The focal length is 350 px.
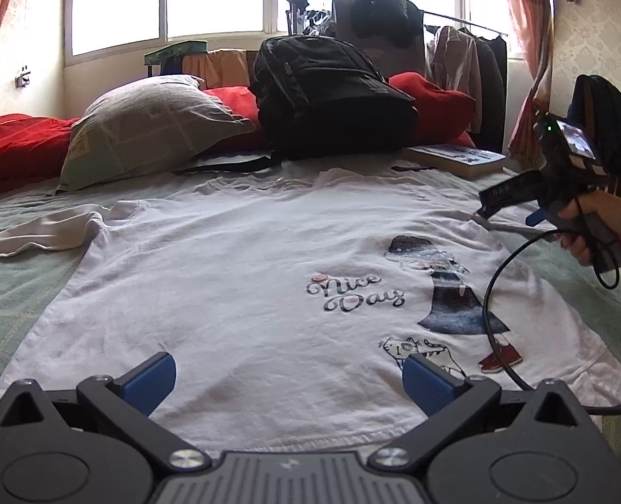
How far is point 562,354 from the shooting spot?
21.1 cm

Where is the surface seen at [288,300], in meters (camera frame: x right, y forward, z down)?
(-0.017, 0.264, 0.037)

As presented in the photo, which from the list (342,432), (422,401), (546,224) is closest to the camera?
(422,401)

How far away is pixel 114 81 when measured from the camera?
204.5cm

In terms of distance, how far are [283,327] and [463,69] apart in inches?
80.05

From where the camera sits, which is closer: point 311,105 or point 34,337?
point 34,337

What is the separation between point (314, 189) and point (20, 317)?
42.0 cm

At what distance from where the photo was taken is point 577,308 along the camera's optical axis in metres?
0.265

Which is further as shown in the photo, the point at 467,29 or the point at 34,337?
the point at 467,29

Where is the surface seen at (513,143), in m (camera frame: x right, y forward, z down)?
(1.289, 1.868, -0.701)

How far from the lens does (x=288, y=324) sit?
0.783ft

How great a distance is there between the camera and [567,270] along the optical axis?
332 mm

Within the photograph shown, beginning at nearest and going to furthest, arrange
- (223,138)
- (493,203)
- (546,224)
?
(493,203) < (546,224) < (223,138)

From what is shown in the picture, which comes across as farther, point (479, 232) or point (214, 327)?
point (479, 232)

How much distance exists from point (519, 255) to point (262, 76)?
2.159 feet

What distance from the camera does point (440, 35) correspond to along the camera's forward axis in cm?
172.2

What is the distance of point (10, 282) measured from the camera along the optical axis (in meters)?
0.272

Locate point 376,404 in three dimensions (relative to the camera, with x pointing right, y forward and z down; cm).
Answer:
(3.8, 18.0, 8.4)

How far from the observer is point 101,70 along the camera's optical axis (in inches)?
78.27

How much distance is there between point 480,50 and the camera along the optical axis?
1624mm

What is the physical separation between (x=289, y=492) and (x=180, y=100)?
2.721ft

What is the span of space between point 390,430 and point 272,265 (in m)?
0.185

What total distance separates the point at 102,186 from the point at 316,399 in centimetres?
63.7
